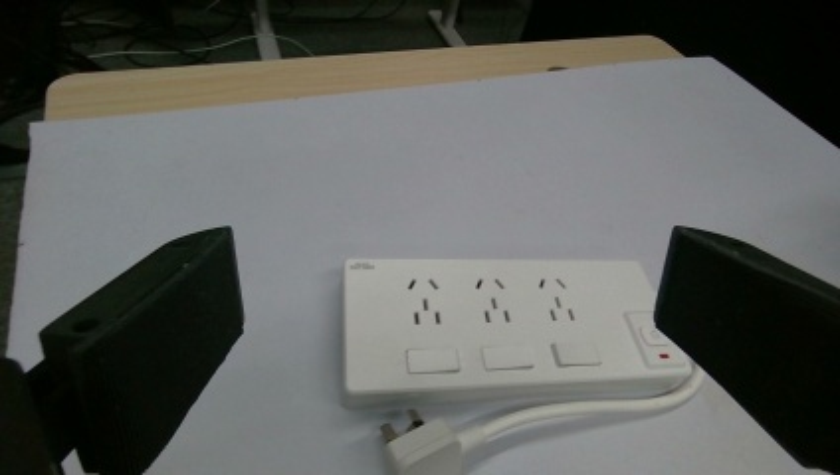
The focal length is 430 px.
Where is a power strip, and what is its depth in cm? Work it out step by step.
Location: (506, 331)
Endpoints: (517, 260), (517, 396)
Apparent span = 396 − 260 = 136 px
Physical span ≈ 8.9 cm
Depth = focal length × physical span ÷ apparent span = 430 × 8.9 ÷ 136 = 28.1 cm
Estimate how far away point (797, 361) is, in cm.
6.7
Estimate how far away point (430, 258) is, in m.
0.313
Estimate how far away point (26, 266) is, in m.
0.256
